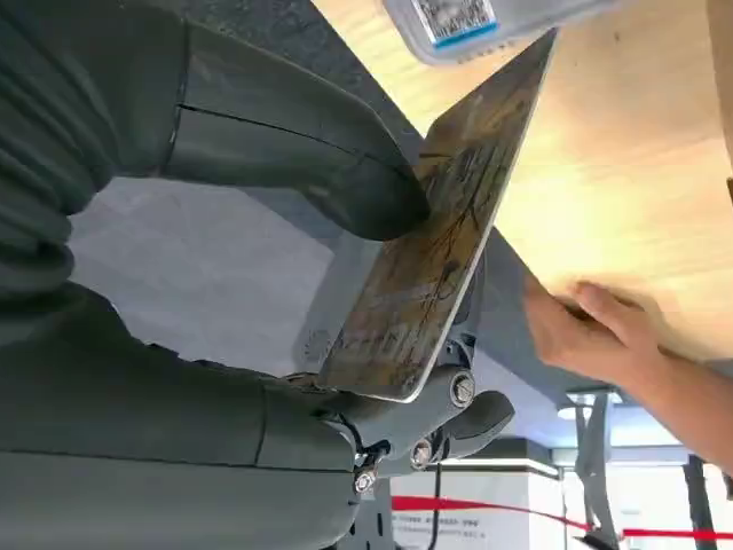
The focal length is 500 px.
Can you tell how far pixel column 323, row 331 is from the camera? 131.7cm
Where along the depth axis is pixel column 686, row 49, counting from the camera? 18.7cm
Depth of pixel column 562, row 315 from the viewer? 41.3cm
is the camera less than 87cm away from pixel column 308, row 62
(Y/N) N
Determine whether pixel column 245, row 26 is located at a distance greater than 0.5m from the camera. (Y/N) Y
